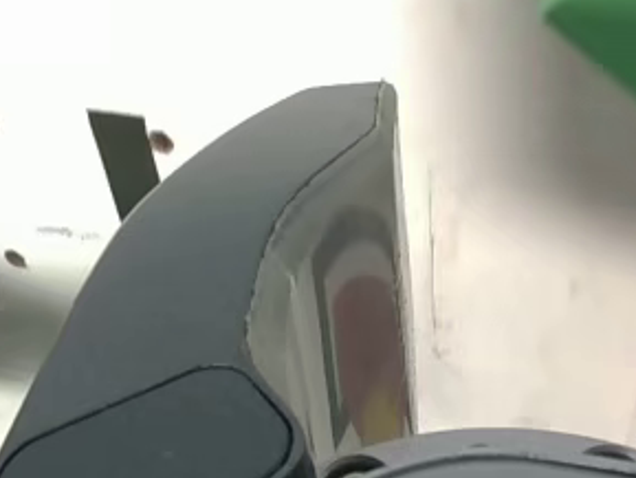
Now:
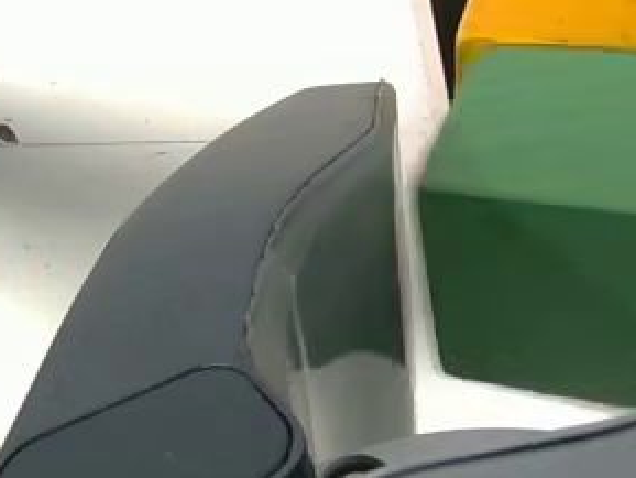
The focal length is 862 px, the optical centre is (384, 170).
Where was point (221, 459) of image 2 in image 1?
on the gripper
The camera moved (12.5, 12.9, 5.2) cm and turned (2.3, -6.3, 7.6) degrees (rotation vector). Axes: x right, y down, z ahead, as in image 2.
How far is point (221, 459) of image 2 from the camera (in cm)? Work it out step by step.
Match in image 1: it moves with the camera, so can't triangulate
Depth by eye ≈ 6.8 cm
